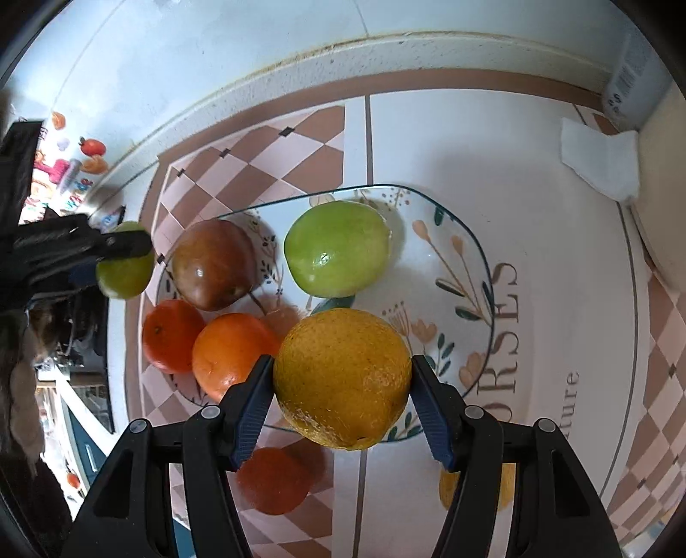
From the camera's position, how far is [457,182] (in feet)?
0.560

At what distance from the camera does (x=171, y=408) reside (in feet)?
0.759

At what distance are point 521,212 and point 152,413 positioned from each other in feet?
1.414

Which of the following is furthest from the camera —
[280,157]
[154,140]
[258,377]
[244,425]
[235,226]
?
[154,140]

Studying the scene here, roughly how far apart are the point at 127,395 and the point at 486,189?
1.581ft

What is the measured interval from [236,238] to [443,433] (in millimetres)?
155

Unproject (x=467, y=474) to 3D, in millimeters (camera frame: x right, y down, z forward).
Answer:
(31, 45, 48)

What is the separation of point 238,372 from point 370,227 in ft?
0.363

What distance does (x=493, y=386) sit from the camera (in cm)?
14.5

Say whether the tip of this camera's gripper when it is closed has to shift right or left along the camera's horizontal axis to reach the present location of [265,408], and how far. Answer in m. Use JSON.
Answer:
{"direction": "left", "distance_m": 0.031}

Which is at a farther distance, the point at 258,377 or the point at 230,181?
the point at 230,181

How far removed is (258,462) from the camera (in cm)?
14.8

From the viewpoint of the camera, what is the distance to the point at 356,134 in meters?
0.203

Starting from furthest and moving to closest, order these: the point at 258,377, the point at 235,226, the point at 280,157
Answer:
the point at 280,157
the point at 235,226
the point at 258,377

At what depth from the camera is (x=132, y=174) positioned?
33.4cm

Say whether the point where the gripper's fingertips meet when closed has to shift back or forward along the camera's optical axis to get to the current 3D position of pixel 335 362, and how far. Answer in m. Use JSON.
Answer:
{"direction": "back", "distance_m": 0.038}

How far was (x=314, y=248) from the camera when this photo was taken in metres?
0.135

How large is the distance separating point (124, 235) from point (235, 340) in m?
0.107

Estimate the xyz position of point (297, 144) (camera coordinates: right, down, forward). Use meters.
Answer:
(-0.041, -0.139, 0.221)

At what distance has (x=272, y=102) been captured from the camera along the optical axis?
0.241 meters

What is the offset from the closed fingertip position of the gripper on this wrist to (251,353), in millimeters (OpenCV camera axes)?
(-54, 0, 19)

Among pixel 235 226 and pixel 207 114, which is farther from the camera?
pixel 207 114

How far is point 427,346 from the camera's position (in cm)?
15.4

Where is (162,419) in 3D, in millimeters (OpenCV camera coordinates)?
(-213, 153, 236)

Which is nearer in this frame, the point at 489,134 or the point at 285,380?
the point at 285,380

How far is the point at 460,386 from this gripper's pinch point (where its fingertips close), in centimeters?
6.7

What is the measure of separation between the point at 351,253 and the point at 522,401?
5.88 inches
